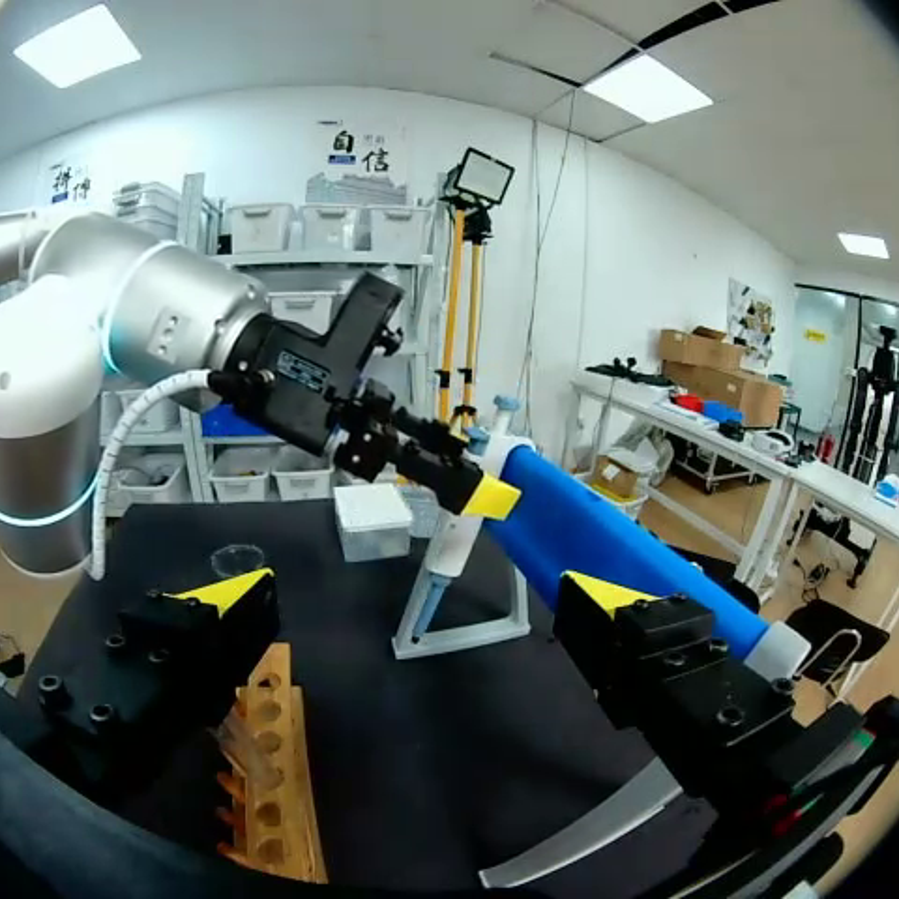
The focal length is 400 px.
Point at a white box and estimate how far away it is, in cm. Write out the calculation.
Position in the image: (371, 515)
Edge pixels: (338, 525), (411, 518)
Size in the image = √((411 − 338)² + (525 − 518)²) = 73 px
Physical size ≈ 10.6 cm
Depth = focal length × physical size / size in the image = 400 × 10.6 / 73 = 58.1 cm
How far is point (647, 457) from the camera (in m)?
2.520
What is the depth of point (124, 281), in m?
0.168
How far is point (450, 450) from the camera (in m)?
0.239
